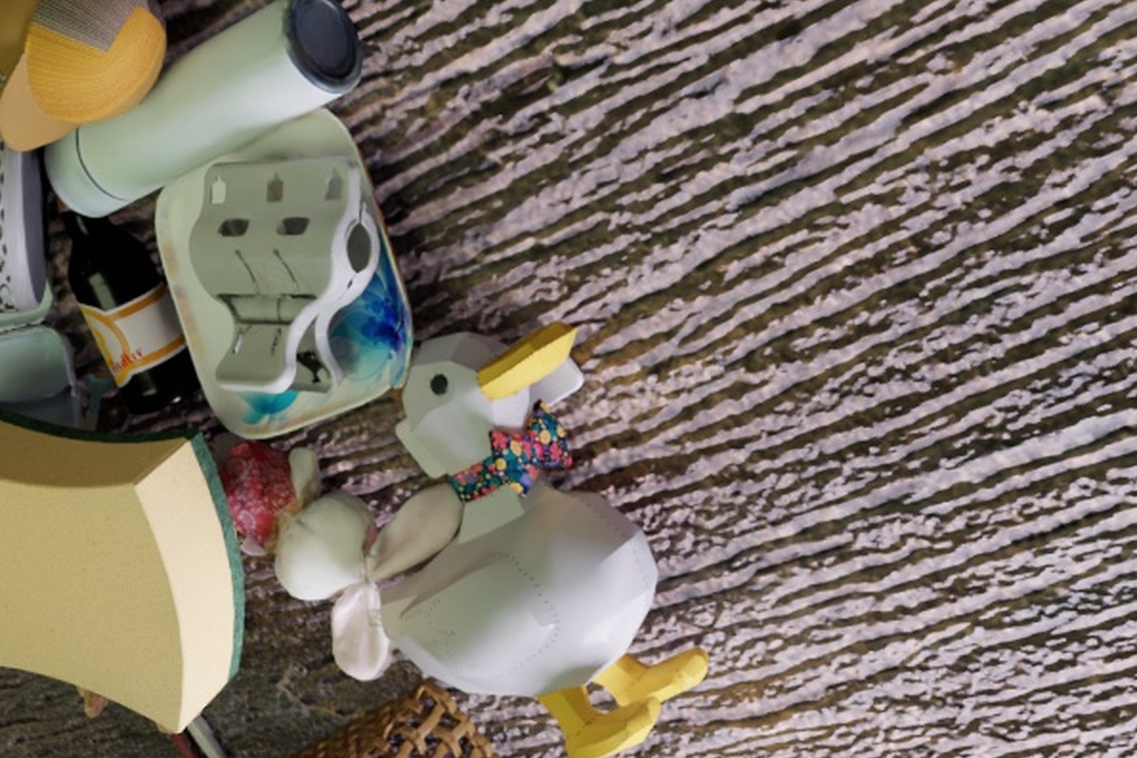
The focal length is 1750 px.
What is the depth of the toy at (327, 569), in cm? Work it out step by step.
Edge pixels: (225, 452), (433, 558)
Physical span ≈ 16.1 cm
Apparent span = √((433 − 225)² + (558 − 452)²) = 233 px
Distance from the camera = focal length × physical span ÷ apparent span = 1750 × 16.1 ÷ 233 = 120.9 cm
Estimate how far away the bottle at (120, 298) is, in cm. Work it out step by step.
Edge pixels: (69, 209), (152, 410)
Physical span ≈ 14.9 cm
Apparent span = √((152 − 69)² + (410 − 209)²) = 217 px
Distance from the camera = focal length × physical span ÷ apparent span = 1750 × 14.9 ÷ 217 = 120.2 cm
